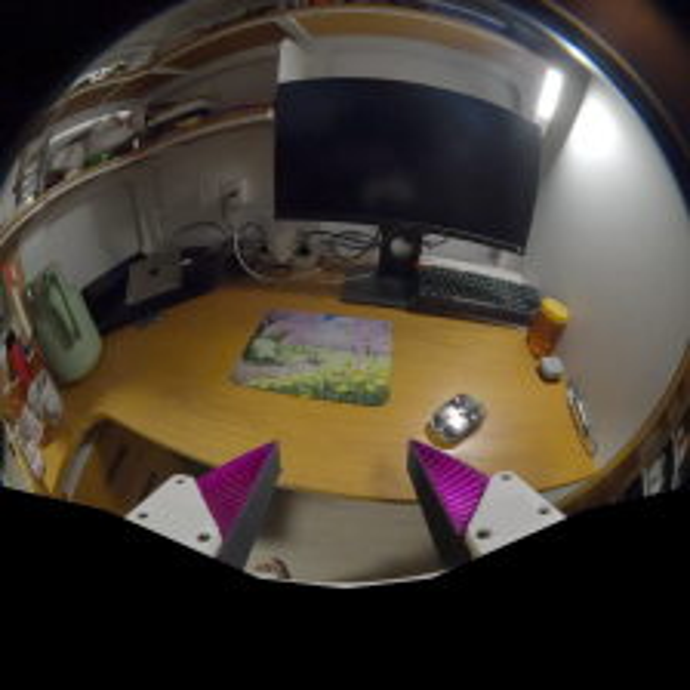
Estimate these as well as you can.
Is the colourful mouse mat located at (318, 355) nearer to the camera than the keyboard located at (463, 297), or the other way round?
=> The colourful mouse mat.
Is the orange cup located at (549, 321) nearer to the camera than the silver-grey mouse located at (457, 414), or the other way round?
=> The silver-grey mouse.
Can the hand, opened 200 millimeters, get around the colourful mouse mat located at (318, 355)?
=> No.
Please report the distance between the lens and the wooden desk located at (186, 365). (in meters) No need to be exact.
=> 0.44 meters.
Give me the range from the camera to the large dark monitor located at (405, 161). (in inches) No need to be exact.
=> 16 inches.
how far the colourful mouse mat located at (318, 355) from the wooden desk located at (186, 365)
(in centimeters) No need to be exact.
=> 25 centimeters.
